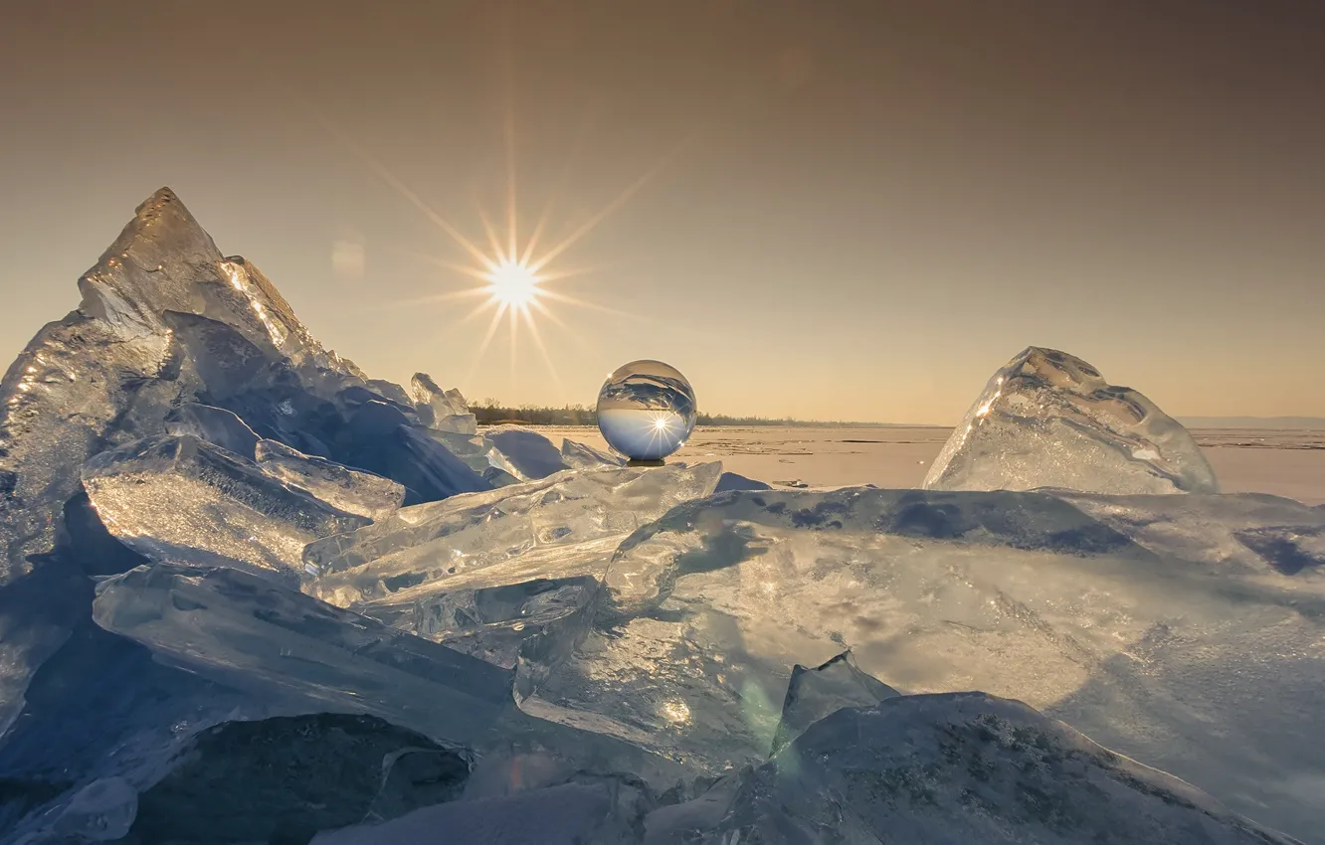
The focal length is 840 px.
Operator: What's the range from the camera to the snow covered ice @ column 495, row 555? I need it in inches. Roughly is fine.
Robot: 30 inches
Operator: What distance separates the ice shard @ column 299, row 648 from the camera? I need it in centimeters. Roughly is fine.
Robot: 53 centimeters
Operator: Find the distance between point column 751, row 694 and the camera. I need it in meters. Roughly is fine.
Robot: 0.53 meters
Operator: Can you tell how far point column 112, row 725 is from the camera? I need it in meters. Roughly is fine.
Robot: 0.57 meters
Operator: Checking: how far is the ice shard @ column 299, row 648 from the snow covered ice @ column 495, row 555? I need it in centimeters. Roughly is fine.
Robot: 24 centimeters
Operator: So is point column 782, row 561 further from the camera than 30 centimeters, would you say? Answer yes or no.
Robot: yes
